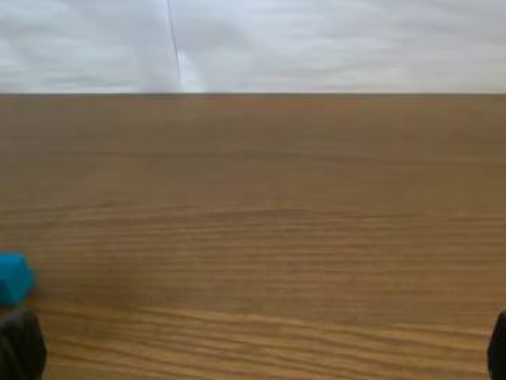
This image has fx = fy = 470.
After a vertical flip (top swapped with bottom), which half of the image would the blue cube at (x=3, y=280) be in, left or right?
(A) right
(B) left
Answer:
(B) left
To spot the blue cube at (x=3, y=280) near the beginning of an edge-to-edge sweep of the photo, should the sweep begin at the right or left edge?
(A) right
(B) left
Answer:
(B) left
